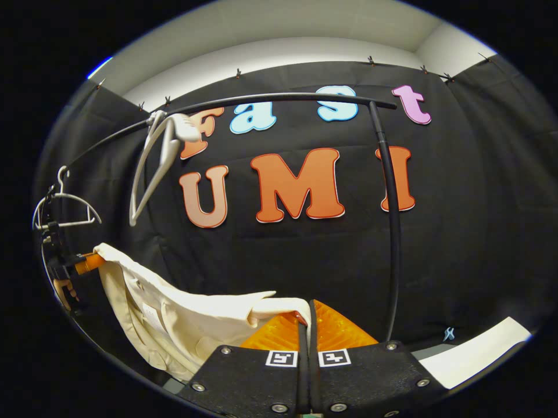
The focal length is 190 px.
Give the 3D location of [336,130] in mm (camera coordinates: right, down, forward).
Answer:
(246, -406, 738)

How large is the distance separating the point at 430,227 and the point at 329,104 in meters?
0.824

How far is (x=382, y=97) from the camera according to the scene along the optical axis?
0.679 meters

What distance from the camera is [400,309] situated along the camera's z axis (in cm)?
64.8

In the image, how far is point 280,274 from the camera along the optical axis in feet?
2.570

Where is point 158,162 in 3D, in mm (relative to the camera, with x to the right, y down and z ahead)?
(-817, -348, 1011)

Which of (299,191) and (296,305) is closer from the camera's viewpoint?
(296,305)

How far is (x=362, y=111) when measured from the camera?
2.325 feet

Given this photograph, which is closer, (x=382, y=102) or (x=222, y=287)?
(x=382, y=102)

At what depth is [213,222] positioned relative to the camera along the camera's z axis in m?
0.875

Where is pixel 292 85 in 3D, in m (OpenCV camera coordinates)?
(0.046, -0.784, 0.819)

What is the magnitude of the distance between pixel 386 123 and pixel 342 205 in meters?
0.508

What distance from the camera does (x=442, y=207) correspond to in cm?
60.2

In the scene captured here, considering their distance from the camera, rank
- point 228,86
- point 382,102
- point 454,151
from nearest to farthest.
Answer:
point 382,102
point 454,151
point 228,86

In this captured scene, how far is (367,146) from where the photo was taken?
695mm

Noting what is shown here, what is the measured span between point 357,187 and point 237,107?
32.19 inches

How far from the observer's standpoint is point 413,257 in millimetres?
642

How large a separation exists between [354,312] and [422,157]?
0.896 m

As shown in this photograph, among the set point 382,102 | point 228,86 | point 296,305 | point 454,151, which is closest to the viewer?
point 296,305

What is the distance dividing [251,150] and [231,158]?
0.112m

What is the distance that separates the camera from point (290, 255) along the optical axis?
0.770 meters

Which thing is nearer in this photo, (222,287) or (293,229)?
(293,229)

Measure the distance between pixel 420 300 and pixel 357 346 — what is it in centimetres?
97.0
